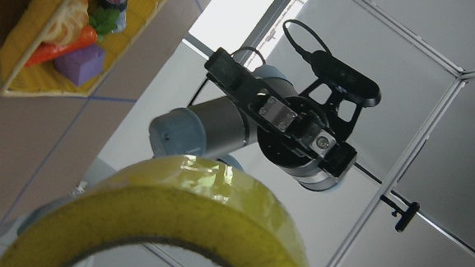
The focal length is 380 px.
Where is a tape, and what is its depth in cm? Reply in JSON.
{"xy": [202, 206], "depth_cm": 11.1}
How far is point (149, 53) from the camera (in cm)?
117.9
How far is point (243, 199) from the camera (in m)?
0.123
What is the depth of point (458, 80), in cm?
140.9
